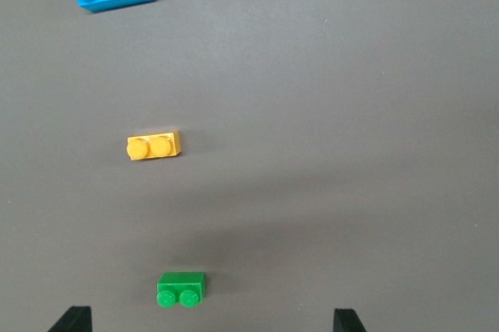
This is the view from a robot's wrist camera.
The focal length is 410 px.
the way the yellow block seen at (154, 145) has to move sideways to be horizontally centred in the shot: right.
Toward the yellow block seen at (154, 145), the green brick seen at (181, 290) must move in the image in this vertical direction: up.
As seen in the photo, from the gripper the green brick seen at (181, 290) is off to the left.
